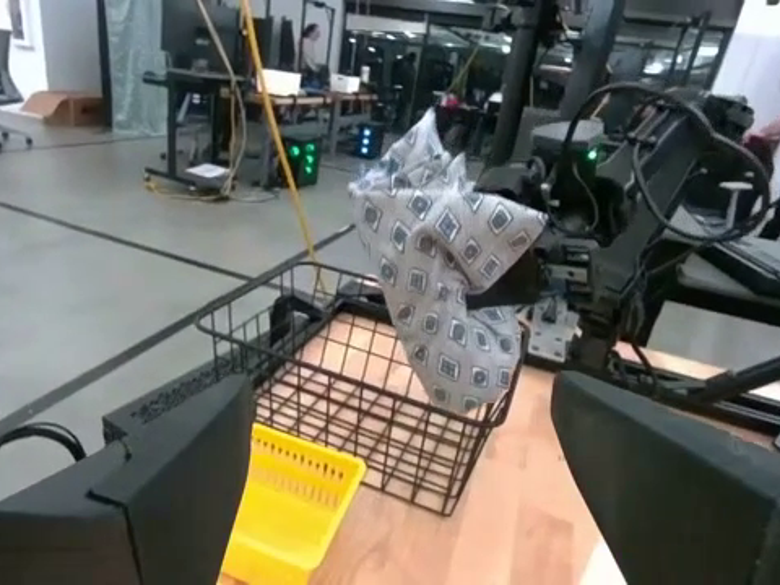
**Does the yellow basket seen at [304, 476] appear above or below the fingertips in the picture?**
Below.

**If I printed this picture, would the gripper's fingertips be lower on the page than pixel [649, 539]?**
No.

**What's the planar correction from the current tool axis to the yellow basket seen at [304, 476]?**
55 millimeters left / 233 millimeters down.

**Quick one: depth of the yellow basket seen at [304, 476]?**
436 millimeters.

